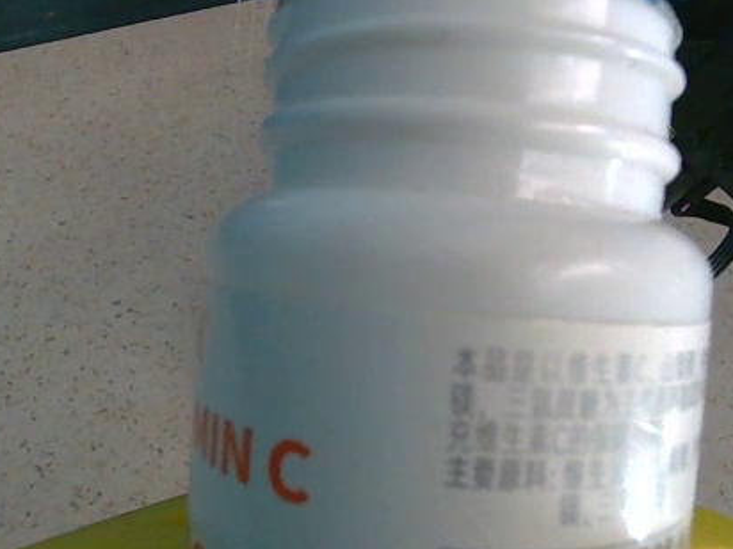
Q: So how much further back is point (86, 22) than point (144, 144), then?
A: 7.7 centimeters.
Q: From the camera, how far is point (612, 270)?
A: 5.0 centimeters.
Q: I want to know how far point (612, 270) is from point (353, 95).
A: 2.4 centimeters.
Q: How far does point (575, 107) sit from point (128, 409)?
A: 31.9 centimeters.
Q: What is the distance between the camera and point (353, 95)?
A: 5.3 centimeters.
